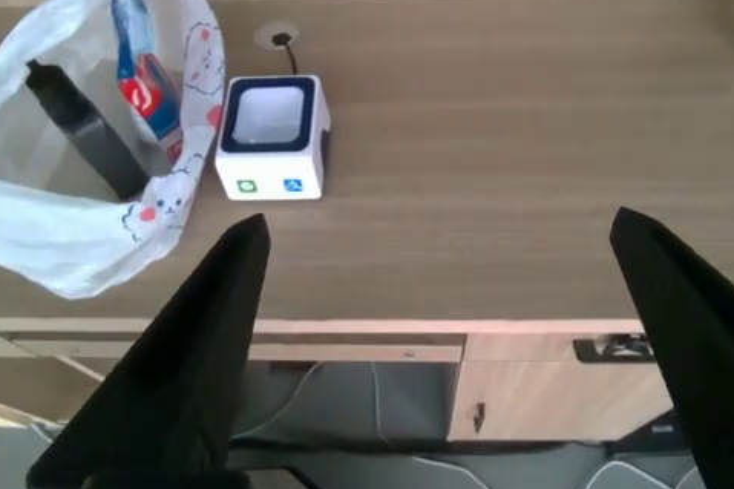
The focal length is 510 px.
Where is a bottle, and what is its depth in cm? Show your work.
Position in the image: (71, 111)
Edges: (70, 139), (100, 114)
Span in the image = √((100 − 70)² + (139 − 114)²) = 39 px
Physical span ≈ 3.4 cm
Depth = focal length × physical span / span in the image = 510 × 3.4 / 39 = 44.5 cm
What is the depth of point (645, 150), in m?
0.53
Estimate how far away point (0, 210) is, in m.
0.40
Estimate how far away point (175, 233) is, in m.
0.46
